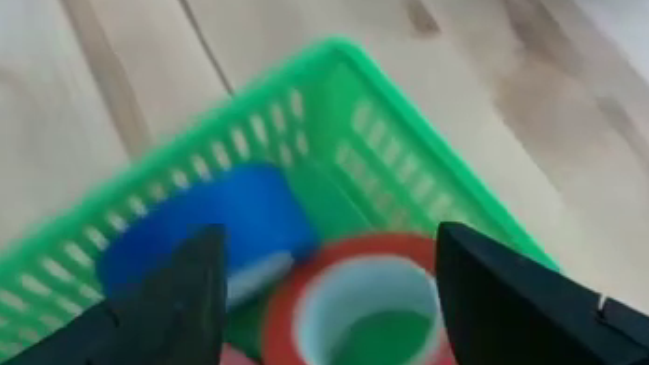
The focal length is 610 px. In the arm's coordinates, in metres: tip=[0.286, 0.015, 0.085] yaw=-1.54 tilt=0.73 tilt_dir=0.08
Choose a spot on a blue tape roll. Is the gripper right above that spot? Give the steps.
Blue tape roll: at (248, 209)
Going straight down, the gripper lands at: (335, 309)
Offset right in the picture ≈ -0.023 m
Offset up in the picture ≈ 0.022 m
Picture right, in the arm's axes = (cos(yaw), sin(yaw)) = (cos(-1.54), sin(-1.54)) = (0.031, -1.000)
Picture up, in the arm's axes = (-sin(yaw), cos(yaw)) = (1.000, 0.031)
Move = offset right × picture right + offset up × picture up = -0.023 × (0.031, -1.000) + 0.022 × (1.000, 0.031) = (0.021, 0.024) m
Target = tip + move = (0.286, 0.015) + (0.021, 0.024) = (0.307, 0.039) m
Distance to move = √(0.021² + 0.024²) = 0.032 m
Lined up (within 0.02 m)? 0.032 ≥ 0.02, so no
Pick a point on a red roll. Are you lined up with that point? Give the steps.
Red roll: at (375, 328)
Going straight down, the gripper lands at: (335, 309)
Offset right in the picture ≈ 0.013 m
Offset up in the picture ≈ -0.003 m
Picture right, in the arm's axes = (cos(yaw), sin(yaw)) = (cos(-1.54), sin(-1.54)) = (0.031, -1.000)
Picture up, in the arm's axes = (-sin(yaw), cos(yaw)) = (1.000, 0.031)
Move = offset right × picture right + offset up × picture up = 0.013 × (0.031, -1.000) + (-0.003) × (1.000, 0.031) = (-0.003, -0.013) m
Target = tip + move = (0.286, 0.015) + (-0.003, -0.013) = (0.283, 0.002) m
Distance to move = √((-0.003)² + (-0.013)²) = 0.013 m
Lined up (within 0.02 m)? 0.013 < 0.02, so yes
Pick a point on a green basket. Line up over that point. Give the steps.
Green basket: at (310, 118)
Going straight down, the gripper lands at: (335, 309)
Offset right in the picture ≈ -0.007 m
Offset up in the picture ≈ 0.058 m
Picture right, in the arm's axes = (cos(yaw), sin(yaw)) = (cos(-1.54), sin(-1.54)) = (0.031, -1.000)
Picture up, in the arm's axes = (-sin(yaw), cos(yaw)) = (1.000, 0.031)
Move = offset right × picture right + offset up × picture up = -0.007 × (0.031, -1.000) + 0.058 × (1.000, 0.031) = (0.058, 0.009) m
Target = tip + move = (0.286, 0.015) + (0.058, 0.009) = (0.344, 0.024) m
Distance to move = √(0.058² + 0.009²) = 0.059 m
Lined up to begin with (within 0.02 m)? 0.059 ≥ 0.02, so no
